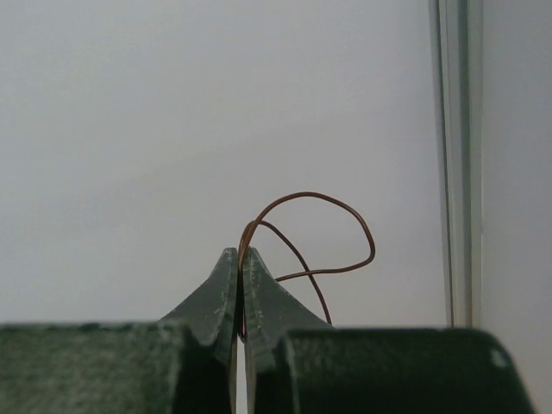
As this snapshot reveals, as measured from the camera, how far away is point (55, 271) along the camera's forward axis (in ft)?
1.419

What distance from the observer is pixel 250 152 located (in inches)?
15.47

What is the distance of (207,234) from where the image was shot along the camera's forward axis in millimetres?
430

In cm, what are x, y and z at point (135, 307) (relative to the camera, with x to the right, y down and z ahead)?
(-18.2, 13.0, 46.7)

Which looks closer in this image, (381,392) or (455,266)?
(381,392)

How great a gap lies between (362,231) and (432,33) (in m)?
0.215

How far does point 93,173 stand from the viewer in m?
0.386

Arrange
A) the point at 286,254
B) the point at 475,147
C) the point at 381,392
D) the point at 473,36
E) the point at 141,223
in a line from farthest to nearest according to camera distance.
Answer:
the point at 286,254, the point at 141,223, the point at 475,147, the point at 473,36, the point at 381,392

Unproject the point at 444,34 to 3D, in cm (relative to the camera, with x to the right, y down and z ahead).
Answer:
(15.1, -15.5, 34.7)

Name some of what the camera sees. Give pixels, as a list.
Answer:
- dark brown cable (327, 200)

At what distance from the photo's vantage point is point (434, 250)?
469mm

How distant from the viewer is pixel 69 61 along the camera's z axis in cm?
33.9

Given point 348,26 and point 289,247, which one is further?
point 289,247

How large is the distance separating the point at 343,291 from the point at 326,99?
0.802ft

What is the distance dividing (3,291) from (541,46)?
0.603m

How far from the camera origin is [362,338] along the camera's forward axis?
3.3cm

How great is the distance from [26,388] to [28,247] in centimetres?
47.6

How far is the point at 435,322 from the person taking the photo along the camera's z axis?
1.721 feet
